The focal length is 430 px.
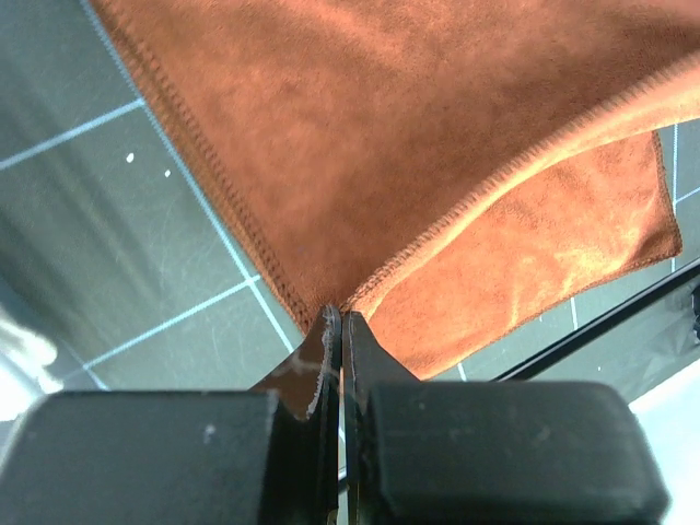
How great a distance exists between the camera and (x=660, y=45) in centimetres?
19.7

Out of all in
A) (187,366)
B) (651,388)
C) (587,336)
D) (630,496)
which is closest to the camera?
(630,496)

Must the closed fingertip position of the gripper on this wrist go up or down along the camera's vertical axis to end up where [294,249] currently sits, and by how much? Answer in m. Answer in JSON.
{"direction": "up", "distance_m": 0.024}

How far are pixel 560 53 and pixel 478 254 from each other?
0.130 m

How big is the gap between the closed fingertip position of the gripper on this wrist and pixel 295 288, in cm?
2.8

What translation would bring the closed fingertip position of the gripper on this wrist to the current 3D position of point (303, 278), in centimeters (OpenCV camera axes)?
(-1.5, -1.3, 2.0)

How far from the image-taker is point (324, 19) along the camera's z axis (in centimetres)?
19.9

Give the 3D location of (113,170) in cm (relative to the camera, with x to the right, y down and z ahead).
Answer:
(-11.6, -4.6, 20.7)

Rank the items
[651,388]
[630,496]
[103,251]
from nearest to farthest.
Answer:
[630,496], [103,251], [651,388]

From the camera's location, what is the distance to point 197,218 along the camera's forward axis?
229 mm

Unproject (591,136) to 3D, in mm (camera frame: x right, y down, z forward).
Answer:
(103, -55, 183)

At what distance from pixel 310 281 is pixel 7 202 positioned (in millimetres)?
152

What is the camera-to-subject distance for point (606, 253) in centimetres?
32.1

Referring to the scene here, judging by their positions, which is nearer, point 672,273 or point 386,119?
point 386,119

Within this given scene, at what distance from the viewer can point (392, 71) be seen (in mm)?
202

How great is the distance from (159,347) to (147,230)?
72mm

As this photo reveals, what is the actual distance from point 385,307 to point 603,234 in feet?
0.567

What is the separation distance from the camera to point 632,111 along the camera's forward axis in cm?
18.4

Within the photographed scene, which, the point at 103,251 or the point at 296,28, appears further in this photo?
the point at 103,251

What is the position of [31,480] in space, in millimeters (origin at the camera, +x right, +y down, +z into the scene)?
(-23, 15, 30)

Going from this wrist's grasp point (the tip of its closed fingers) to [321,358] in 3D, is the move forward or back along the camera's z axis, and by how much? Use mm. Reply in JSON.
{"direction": "back", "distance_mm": 53}

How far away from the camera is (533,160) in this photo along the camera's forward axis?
0.589 ft

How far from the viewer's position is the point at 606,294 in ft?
1.170

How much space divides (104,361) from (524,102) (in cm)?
25.9

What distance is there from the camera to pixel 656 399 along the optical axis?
43.9cm

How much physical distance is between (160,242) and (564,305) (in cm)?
30.2

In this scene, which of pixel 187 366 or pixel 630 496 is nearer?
pixel 630 496
